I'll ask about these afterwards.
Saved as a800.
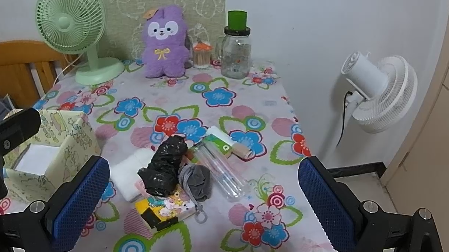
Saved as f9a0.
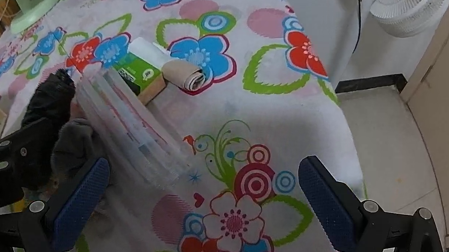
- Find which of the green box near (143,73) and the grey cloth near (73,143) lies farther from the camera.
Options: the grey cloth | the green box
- the green box
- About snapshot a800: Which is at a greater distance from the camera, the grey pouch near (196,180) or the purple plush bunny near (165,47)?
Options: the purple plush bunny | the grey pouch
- the purple plush bunny
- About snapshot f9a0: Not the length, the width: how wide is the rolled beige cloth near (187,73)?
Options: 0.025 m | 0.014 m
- 0.025 m
